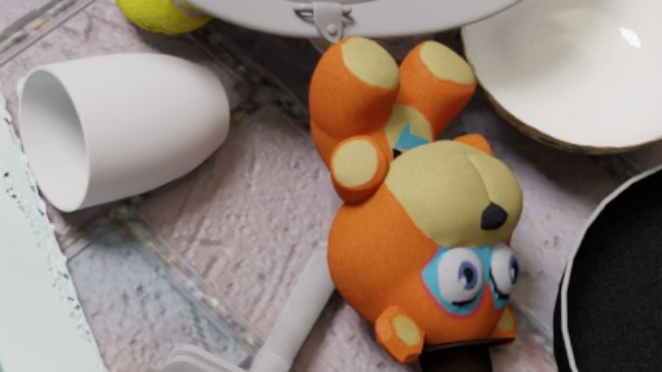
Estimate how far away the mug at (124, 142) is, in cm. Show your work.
Endpoints: (16, 121), (230, 121)
Physical span ~ 10.9 cm
Apparent span = 230 - 16 = 214 px
Focal length ~ 1420 px
Distance from the camera = focal length * physical span / apparent span = 1420 * 10.9 / 214 = 72.3 cm
